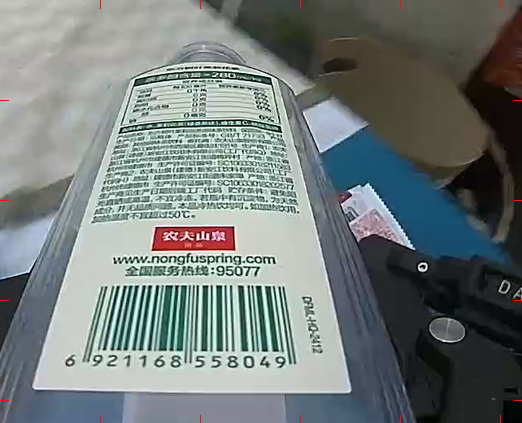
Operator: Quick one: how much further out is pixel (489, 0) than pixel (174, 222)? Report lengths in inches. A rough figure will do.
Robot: 17 inches
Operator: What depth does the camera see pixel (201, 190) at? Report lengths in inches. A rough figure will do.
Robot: 4 inches
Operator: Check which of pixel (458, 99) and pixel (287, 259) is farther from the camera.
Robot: Pixel (458, 99)
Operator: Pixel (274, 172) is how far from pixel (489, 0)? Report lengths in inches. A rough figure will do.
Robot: 22 inches
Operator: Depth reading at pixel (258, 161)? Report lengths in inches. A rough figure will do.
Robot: 4 inches
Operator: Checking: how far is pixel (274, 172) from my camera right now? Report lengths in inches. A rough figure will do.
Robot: 4 inches
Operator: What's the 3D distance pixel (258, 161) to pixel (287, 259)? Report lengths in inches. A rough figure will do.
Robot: 1 inch
